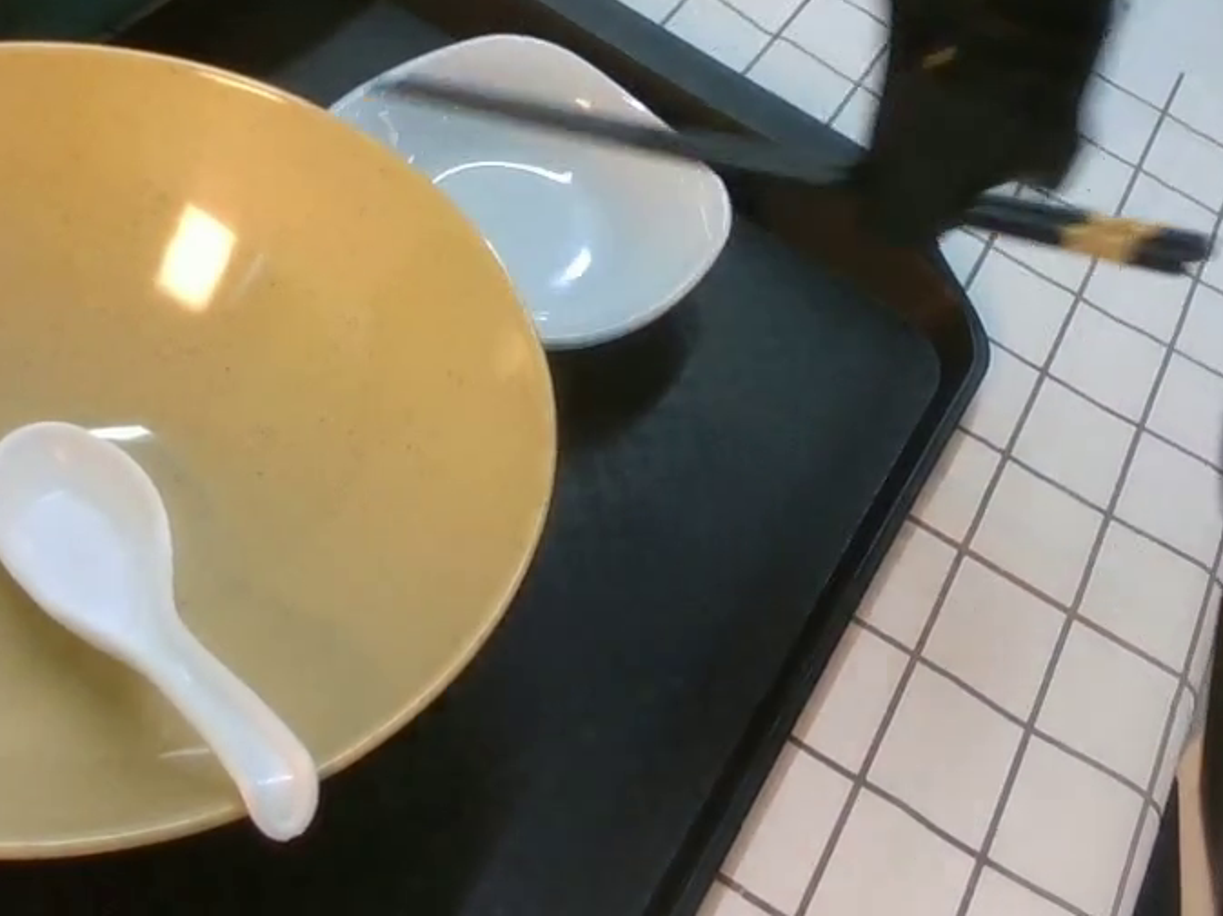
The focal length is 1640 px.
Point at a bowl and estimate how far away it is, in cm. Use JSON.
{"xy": [600, 219], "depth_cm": 58.6}
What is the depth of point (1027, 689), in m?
0.517
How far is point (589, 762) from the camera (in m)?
0.452
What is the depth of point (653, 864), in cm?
43.9
